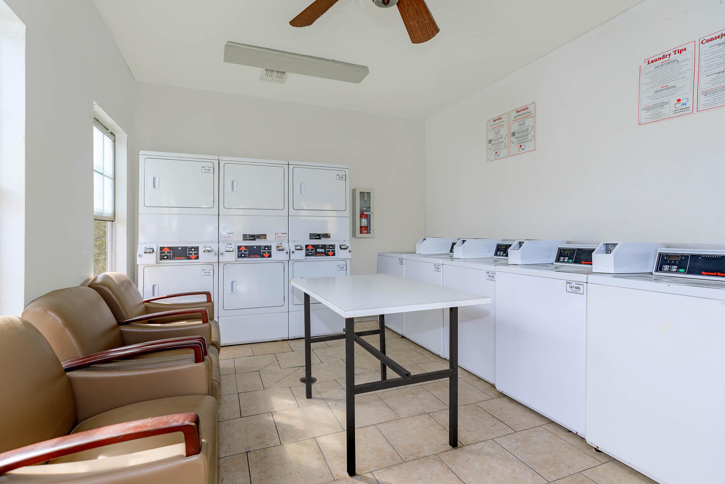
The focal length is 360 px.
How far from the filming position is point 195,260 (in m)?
3.79

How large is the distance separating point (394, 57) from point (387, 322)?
3147 mm

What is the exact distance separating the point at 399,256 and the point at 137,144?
3243 millimetres

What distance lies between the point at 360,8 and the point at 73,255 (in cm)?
265

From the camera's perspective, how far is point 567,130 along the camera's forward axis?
3143 mm

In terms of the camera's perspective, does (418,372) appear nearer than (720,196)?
No

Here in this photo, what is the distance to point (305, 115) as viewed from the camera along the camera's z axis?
15.4 feet

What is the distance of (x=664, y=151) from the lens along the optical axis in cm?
247

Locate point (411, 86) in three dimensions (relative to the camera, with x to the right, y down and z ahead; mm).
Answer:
(571, -1810, 4145)

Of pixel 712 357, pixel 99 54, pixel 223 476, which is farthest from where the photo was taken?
pixel 99 54

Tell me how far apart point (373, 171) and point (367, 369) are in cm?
283

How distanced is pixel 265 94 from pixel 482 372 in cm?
391

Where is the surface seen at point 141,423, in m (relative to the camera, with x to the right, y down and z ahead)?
(-0.66, 0.54, 1.06)

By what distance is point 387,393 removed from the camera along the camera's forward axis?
2.83 m

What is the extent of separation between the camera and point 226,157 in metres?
3.98

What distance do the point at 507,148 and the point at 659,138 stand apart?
1.40m

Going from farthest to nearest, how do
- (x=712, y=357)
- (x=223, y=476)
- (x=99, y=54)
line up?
(x=99, y=54)
(x=223, y=476)
(x=712, y=357)

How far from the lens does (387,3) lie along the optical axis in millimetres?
2197

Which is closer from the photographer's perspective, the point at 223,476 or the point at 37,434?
the point at 37,434

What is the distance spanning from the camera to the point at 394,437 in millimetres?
2219

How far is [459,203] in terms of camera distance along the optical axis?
459cm

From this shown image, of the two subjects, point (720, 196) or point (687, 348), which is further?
point (720, 196)

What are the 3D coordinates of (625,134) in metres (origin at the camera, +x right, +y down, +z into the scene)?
(1.99, -0.82, 2.71)
